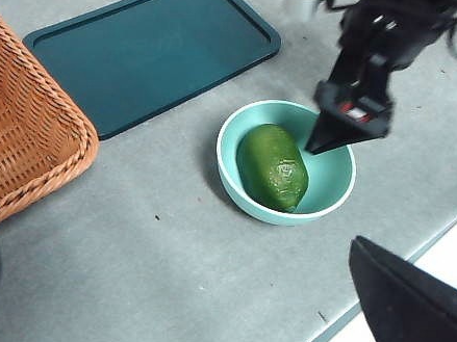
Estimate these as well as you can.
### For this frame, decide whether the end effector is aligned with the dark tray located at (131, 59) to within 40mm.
no

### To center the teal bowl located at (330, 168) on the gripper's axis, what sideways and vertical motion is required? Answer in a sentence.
Aligning the claw with the teal bowl located at (330, 168) in the gripper's frame takes 137mm right and 105mm down.

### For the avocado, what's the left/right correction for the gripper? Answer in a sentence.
The arm's lateral step to align the jaws with the avocado is 81mm right.

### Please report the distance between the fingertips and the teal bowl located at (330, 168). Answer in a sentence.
The teal bowl sits 334mm from the gripper's fingertips.

